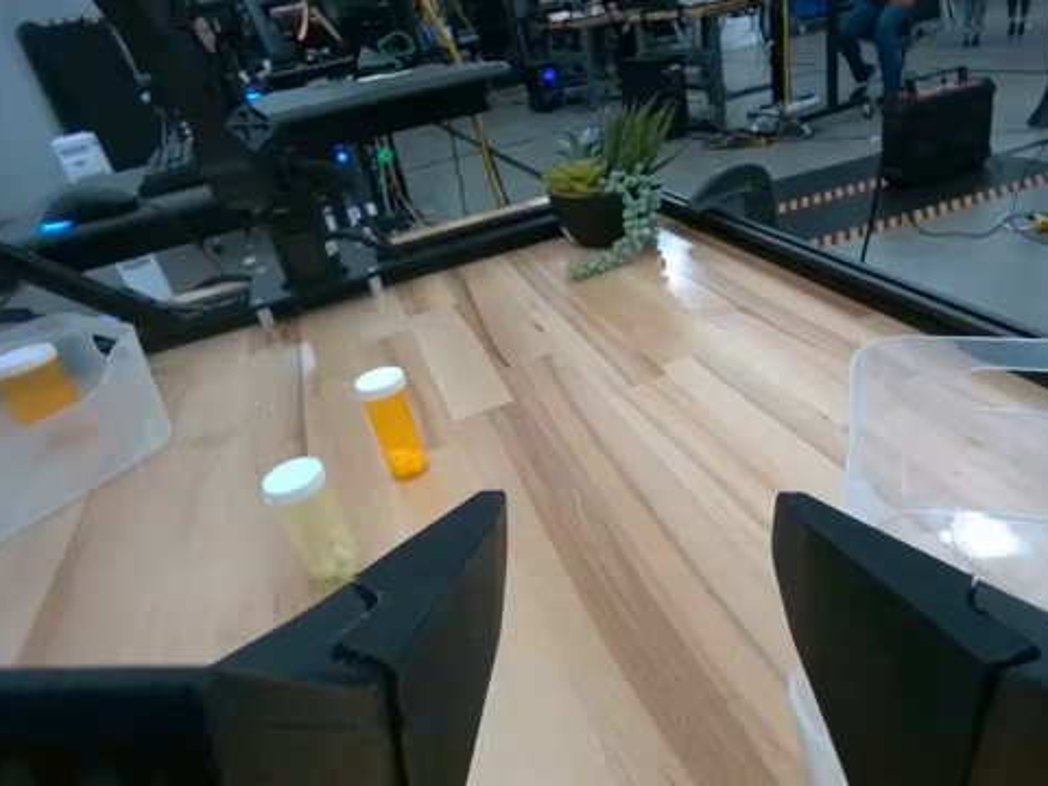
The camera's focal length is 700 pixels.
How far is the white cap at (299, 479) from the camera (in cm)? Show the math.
Real size: about 2.6 cm
Opposite edges: (265, 491), (325, 471)
Size in pixels = sqrt((325 - 265)^2 + (491 - 471)^2) = 63 px
Depth = focal length * real size / size in pixels = 700 * 2.6 / 63 = 28.9 cm
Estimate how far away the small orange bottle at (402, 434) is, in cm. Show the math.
Real size: about 6.6 cm
Opposite edges: (374, 369), (419, 473)
Size in pixels = sqrt((419 - 374)^2 + (473 - 369)^2) = 113 px
Depth = focal length * real size / size in pixels = 700 * 6.6 / 113 = 40.9 cm
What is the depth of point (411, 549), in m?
0.081
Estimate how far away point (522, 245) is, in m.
0.749
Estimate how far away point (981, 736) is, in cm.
6.0
